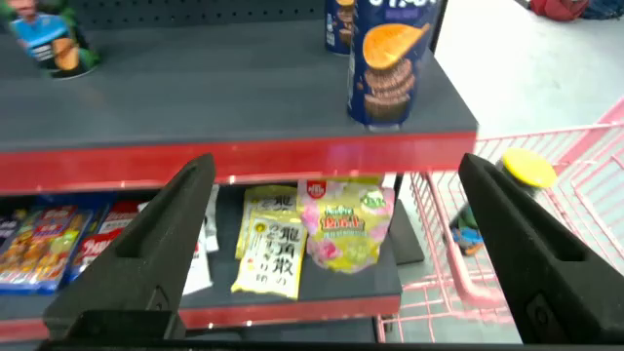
Prompt: Which one's further back, the point at <256, 190> or the point at <452, 248>?
Response: That's the point at <256, 190>.

Prompt: Does the yellow lid near <528, 167> or the point at <532, 62> sit farther from the camera?
Response: The point at <532, 62>, I'd say.

Prompt: What's nearer the camera in this picture, the point at <371, 80> or the point at <550, 73>?
Response: The point at <371, 80>, it seems.

Prompt: Find the depth of the point at <327, 266>.
Response: It's roughly 65.2 centimeters from the lens.

